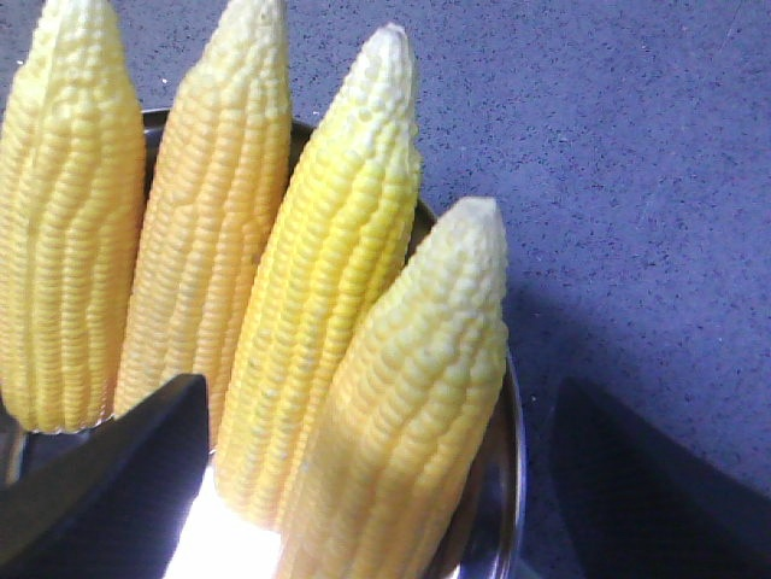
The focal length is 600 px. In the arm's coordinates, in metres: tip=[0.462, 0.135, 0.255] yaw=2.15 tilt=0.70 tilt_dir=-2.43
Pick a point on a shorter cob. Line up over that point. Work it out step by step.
Shorter cob: pixel (400, 427)
Going straight down, the gripper lands at: (400, 436)
Error right in the image ≈ 0.000 m
Error up in the image ≈ 0.002 m
Image right, in the arm's axes = (cos(yaw), sin(yaw)) = (cos(2.15), sin(2.15)) = (-0.547, 0.837)
Image up, in the arm's axes = (-sin(yaw), cos(yaw)) = (-0.837, -0.547)
Move = error right × image right + error up × image up = 0.000 × (-0.547, 0.837) + 0.002 × (-0.837, -0.547) = (-0.002, -0.001) m
Goal = tip + move = (0.462, 0.135) + (-0.002, -0.001) = (0.460, 0.134) m
Distance to move = √((-0.002)² + (-0.001)²) = 0.002 m
Already lined up (within 0.02 m)? 0.002 < 0.02, so yes
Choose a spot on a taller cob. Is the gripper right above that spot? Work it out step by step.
Taller cob: pixel (74, 138)
Going straight down, the gripper lands at: (400, 436)
Error right in the image ≈ -0.099 m
Error up in the image ≈ 0.086 m
Image right, in the arm's axes = (cos(yaw), sin(yaw)) = (cos(2.15), sin(2.15)) = (-0.547, 0.837)
Image up, in the arm's axes = (-sin(yaw), cos(yaw)) = (-0.837, -0.547)
Move = error right × image right + error up × image up = -0.099 × (-0.547, 0.837) + 0.086 × (-0.837, -0.547) = (-0.018, -0.130) m
Goal = tip + move = (0.462, 0.135) + (-0.018, -0.130) = (0.444, 0.005) m
Distance to move = √((-0.018)² + (-0.130)²) = 0.131 m
Lined up (within 0.02 m)? 0.131 ≥ 0.02, so no
